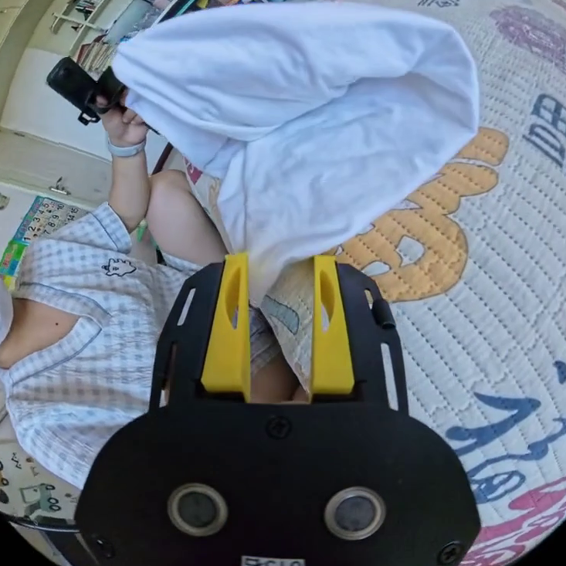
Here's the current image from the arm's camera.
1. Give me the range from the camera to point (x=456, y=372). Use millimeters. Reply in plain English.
The camera is separated from point (x=456, y=372) by 96 millimetres.
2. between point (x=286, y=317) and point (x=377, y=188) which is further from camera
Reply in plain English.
Of point (x=286, y=317) and point (x=377, y=188), the camera is farther from point (x=286, y=317).
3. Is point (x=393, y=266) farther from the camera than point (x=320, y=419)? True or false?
True
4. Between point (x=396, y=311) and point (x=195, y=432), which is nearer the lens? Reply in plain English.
Comparing point (x=195, y=432) and point (x=396, y=311), the smaller distance from the camera belongs to point (x=195, y=432).
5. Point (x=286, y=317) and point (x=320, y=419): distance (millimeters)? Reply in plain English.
Point (x=286, y=317) and point (x=320, y=419) sit about 134 millimetres from each other.
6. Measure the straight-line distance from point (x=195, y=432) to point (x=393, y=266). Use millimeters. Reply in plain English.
distance from point (x=195, y=432) to point (x=393, y=266) is roughly 130 millimetres
